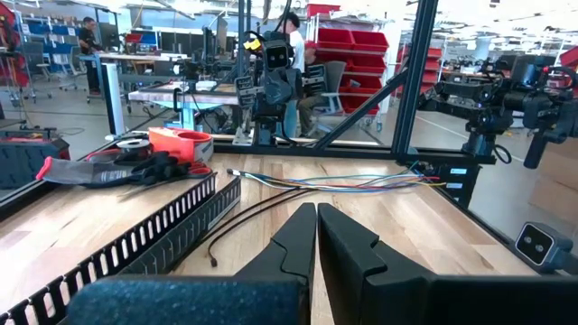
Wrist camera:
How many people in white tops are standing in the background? There is one person standing in a white top.
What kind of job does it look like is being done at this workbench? It looks like a wiring job, with loose cables being sorted or laid into slotted cable ducting.
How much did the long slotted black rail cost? I can't tell its price from a photo.
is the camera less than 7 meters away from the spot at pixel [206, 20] yes
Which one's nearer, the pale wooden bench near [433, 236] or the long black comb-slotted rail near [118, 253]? the long black comb-slotted rail
